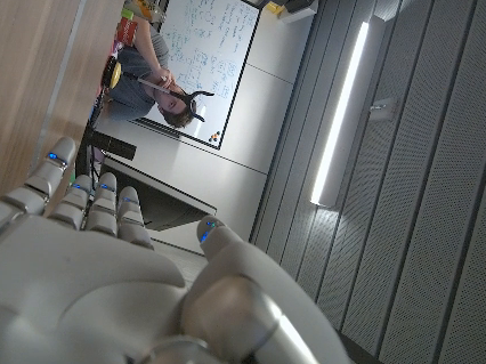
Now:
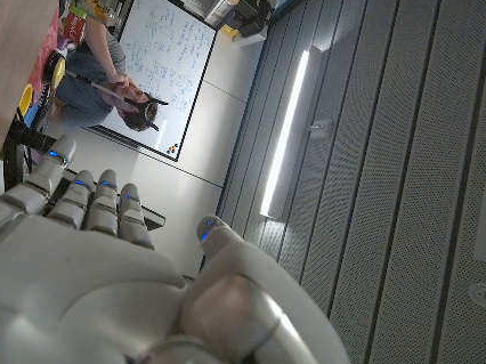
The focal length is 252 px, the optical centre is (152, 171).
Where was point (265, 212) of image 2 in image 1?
[316, 200]
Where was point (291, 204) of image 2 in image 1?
[346, 191]
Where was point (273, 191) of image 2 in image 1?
[325, 177]
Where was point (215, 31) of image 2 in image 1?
[258, 10]
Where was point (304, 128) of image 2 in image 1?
[362, 109]
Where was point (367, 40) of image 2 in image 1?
[445, 3]
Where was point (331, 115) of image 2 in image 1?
[396, 93]
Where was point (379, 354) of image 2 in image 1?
[452, 352]
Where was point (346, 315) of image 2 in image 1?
[412, 307]
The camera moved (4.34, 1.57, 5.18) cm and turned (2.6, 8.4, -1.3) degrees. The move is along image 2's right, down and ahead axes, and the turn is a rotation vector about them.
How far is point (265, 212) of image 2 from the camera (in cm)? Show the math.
In image 1: (316, 200)
Lens distortion: small
Corrected for the turn = (316, 200) rotated by (-2.6, -8.4, 1.3) degrees = (268, 212)
Disparity in x = 268 - 265 = 3 px, too small to triangulate
Depth by eye ≈ 182.8 cm
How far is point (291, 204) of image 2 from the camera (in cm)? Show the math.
In image 1: (346, 191)
Lens distortion: small
Corrected for the turn = (346, 191) rotated by (-2.6, -8.4, 1.3) degrees = (293, 204)
Disparity in x = 293 - 291 = 2 px, too small to triangulate
Depth by eye ≈ 176.9 cm
